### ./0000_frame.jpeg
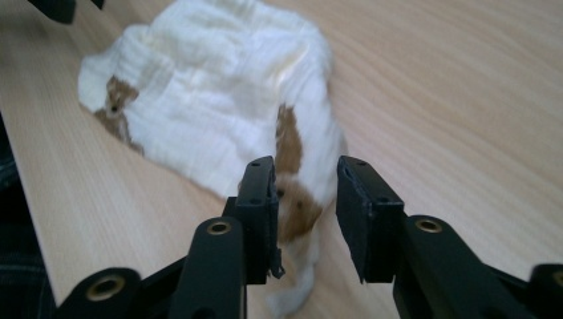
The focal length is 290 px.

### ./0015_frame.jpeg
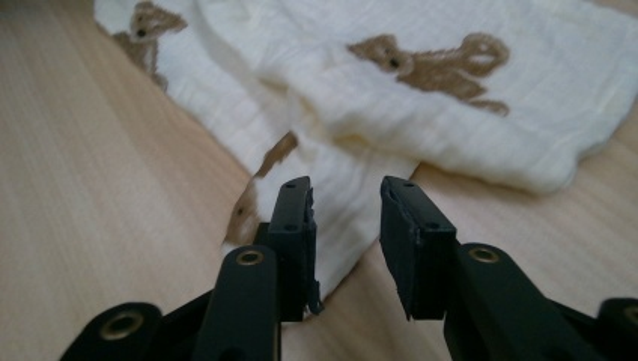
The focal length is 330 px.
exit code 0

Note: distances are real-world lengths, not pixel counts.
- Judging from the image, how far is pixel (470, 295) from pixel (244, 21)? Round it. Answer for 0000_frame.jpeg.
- I'd say 8 in.
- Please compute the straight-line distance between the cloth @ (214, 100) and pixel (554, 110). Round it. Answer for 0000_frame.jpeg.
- approx 9 in
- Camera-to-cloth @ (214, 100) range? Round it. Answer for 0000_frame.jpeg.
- About 8 in from the camera.
